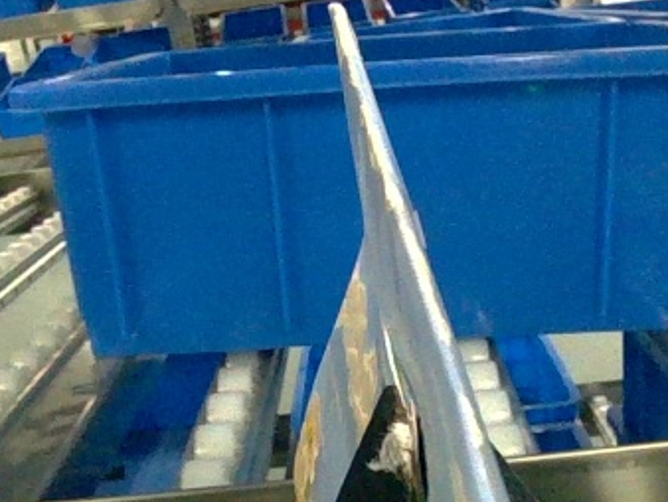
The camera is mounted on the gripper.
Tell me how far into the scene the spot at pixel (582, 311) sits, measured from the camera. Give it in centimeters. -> Approximately 50.1 centimeters.
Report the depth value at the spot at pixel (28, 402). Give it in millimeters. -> Roughly 549 millimeters from the viewpoint.
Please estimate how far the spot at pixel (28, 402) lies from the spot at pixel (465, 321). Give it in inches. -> They're about 11.9 inches apart.
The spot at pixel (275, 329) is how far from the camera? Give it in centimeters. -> Somewhere near 51.0 centimeters.
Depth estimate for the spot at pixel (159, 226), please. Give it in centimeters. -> It's 49.0 centimeters away.
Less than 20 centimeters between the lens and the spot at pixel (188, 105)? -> nope
